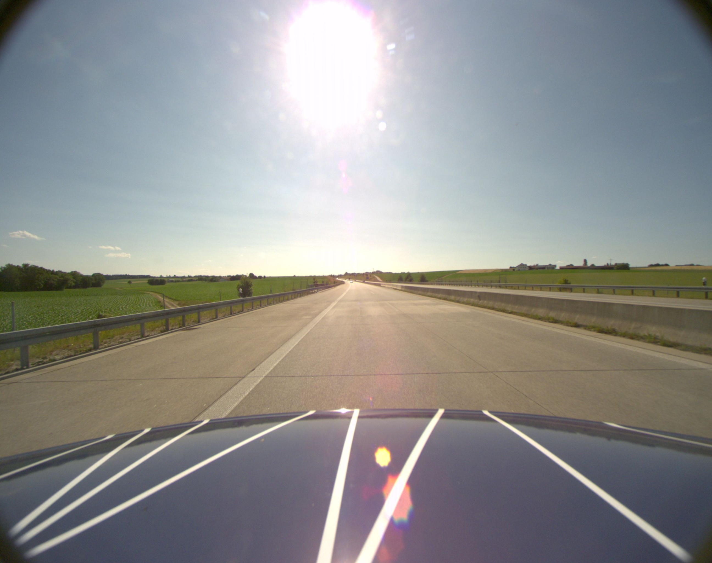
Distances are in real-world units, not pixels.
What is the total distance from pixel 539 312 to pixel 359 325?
6.67 m

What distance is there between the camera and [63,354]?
6508mm

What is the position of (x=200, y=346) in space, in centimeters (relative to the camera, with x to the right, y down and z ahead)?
(-437, 172, 696)

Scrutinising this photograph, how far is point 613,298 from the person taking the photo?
17145 mm

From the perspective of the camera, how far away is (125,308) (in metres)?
62.7

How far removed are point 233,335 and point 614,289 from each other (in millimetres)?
30432

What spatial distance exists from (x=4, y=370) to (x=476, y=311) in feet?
48.5

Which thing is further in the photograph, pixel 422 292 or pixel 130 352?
pixel 422 292

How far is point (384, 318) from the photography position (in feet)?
35.4

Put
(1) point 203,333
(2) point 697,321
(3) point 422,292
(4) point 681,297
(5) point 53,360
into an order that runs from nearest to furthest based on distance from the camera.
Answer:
(2) point 697,321 < (5) point 53,360 < (1) point 203,333 < (4) point 681,297 < (3) point 422,292

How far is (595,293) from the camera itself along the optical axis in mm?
21704

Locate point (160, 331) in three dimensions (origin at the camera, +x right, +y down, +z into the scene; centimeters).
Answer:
(-726, 175, 921)

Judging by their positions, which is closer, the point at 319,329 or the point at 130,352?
the point at 130,352

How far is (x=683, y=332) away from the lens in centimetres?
518

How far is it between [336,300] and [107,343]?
14.9m

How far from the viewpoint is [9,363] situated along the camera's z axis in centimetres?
522

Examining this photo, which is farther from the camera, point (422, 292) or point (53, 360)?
point (422, 292)

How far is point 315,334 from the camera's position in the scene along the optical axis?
312 inches

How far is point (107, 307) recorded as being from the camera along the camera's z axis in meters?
67.4

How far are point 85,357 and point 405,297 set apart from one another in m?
20.7

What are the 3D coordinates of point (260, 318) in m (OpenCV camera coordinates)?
(-4.73, 1.65, 12.18)

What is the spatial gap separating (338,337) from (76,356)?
640 cm

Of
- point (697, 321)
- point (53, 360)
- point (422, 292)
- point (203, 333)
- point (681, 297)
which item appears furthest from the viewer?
point (422, 292)
